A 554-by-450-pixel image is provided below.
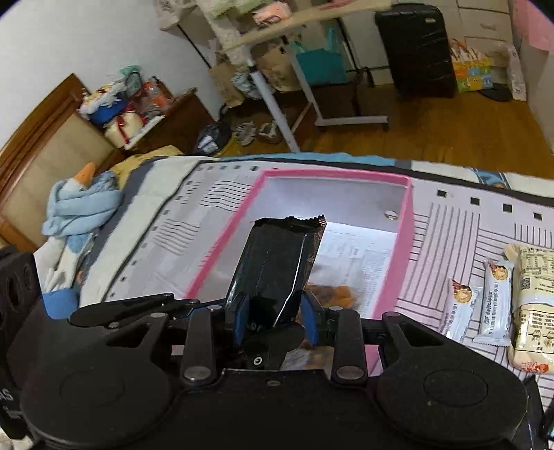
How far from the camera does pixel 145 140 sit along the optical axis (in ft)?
3.292

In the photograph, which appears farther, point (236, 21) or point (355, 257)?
point (236, 21)

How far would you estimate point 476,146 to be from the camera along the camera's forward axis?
2.621 feet

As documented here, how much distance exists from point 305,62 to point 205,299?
4.245 ft

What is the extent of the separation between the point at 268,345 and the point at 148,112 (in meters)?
1.351

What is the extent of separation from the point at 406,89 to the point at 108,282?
1.599m

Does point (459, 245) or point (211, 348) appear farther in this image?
point (459, 245)

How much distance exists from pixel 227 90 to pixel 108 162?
958mm

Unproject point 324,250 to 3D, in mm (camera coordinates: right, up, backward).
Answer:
(75, -15, -367)

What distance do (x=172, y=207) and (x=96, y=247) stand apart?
392 millimetres

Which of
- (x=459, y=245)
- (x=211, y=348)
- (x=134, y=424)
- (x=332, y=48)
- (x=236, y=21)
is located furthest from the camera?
(x=332, y=48)

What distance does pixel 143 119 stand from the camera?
43.42 inches

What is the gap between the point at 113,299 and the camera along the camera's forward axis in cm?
56.2

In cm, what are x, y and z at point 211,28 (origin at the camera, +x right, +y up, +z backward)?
(-42.4, 145.4, -130.4)

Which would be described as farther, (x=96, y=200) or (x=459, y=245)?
(x=96, y=200)

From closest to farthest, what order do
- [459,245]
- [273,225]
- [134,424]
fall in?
[134,424], [273,225], [459,245]

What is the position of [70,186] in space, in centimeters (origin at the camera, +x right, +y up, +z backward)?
(-78.0, 20.5, -76.1)

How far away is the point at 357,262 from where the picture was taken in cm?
33.3

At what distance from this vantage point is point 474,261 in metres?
0.248

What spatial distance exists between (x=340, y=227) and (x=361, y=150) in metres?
0.845

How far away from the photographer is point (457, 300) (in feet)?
0.712

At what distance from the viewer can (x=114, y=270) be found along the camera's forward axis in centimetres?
63.0

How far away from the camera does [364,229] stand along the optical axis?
14.00 inches
